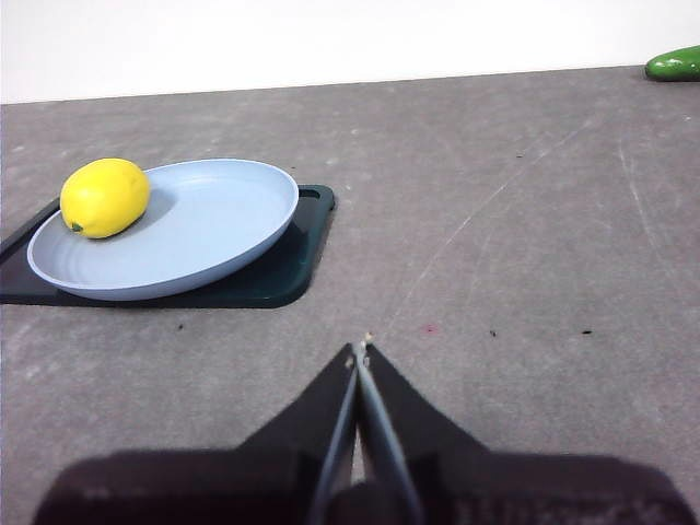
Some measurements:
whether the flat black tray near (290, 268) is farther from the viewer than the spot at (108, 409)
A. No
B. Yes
B
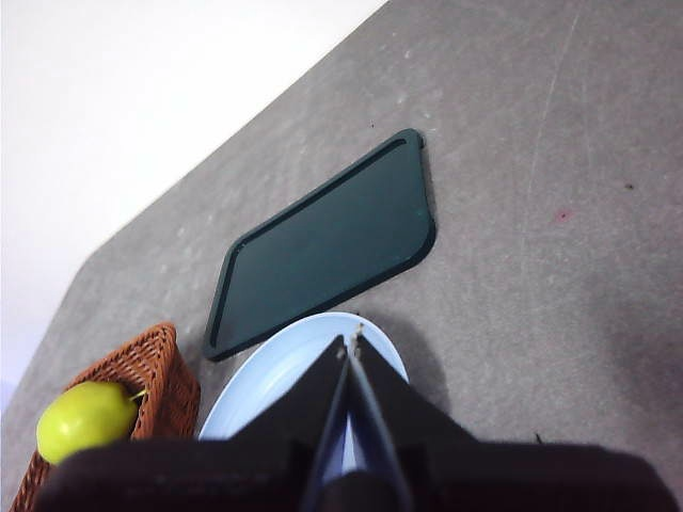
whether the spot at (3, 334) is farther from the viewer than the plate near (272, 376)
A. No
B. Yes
B
